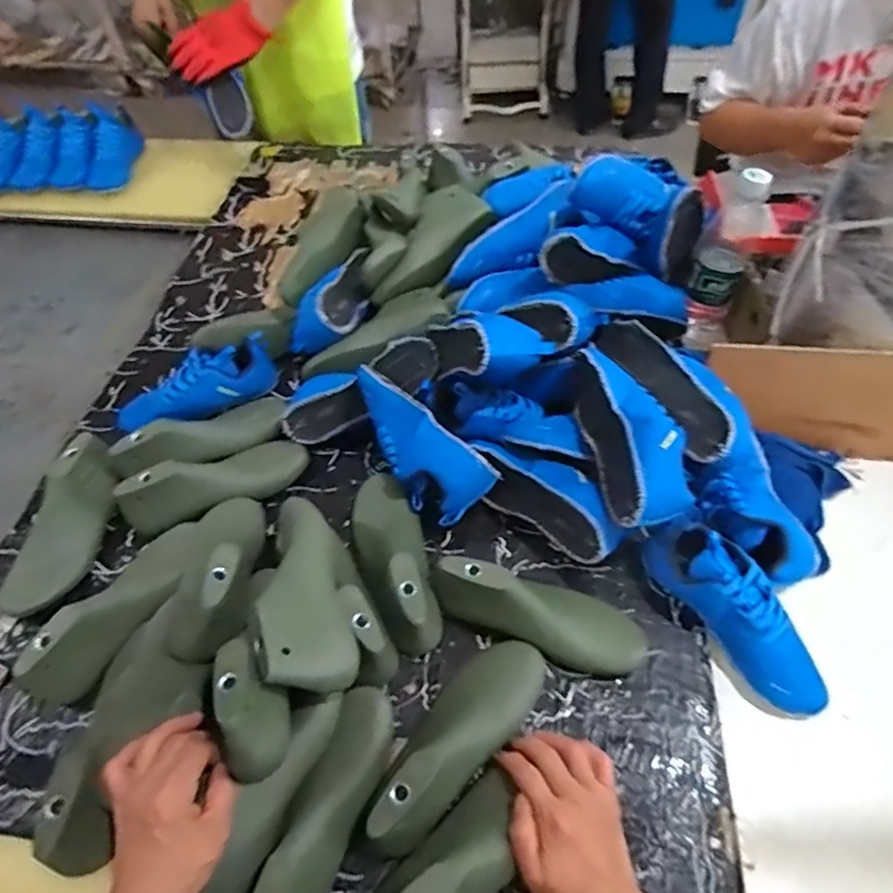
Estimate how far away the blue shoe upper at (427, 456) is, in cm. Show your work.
Endpoints: (357, 372), (490, 490)
True span: about 19.7 cm
Span in pixels = sqrt((490 - 357)^2 + (490 - 372)^2) = 178 px
Focal length: about 590 px
Distance from the camera = focal length * true span / span in pixels = 590 * 19.7 / 178 = 65.3 cm
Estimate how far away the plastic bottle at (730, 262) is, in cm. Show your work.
Endpoints: (762, 169), (688, 349)
True span: about 25.7 cm
Span in pixels = sqrt((762 - 688)^2 + (349 - 169)^2) = 195 px
Distance from the camera = focal length * true span / span in pixels = 590 * 25.7 / 195 = 77.8 cm
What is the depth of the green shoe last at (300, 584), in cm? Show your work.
Endpoints: (288, 498), (325, 693)
True span: about 18.9 cm
Span in pixels = sqrt((325 - 288)^2 + (693 - 498)^2) = 198 px
Distance from the camera = focal length * true span / span in pixels = 590 * 18.9 / 198 = 56.3 cm
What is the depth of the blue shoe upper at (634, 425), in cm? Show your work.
Endpoints: (592, 344), (656, 525)
True span: about 19.8 cm
Span in pixels = sqrt((656 - 592)^2 + (525 - 344)^2) = 192 px
Distance from the camera = focal length * true span / span in pixels = 590 * 19.8 / 192 = 60.8 cm
